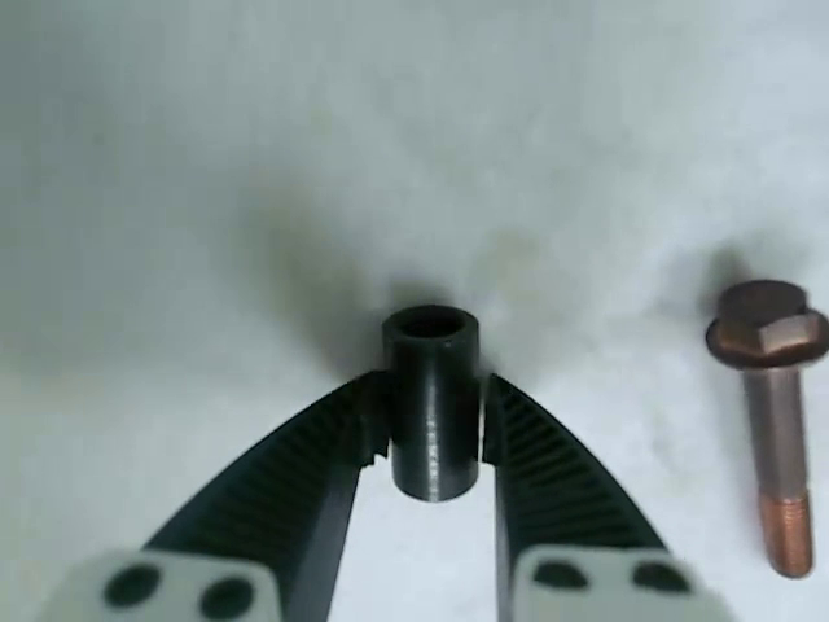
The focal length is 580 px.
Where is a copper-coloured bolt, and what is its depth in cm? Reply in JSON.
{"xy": [775, 428], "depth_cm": 12.6}
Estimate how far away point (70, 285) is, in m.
0.131
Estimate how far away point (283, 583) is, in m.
0.080
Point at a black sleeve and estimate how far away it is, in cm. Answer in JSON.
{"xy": [433, 389], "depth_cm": 12.3}
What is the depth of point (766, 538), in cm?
15.1
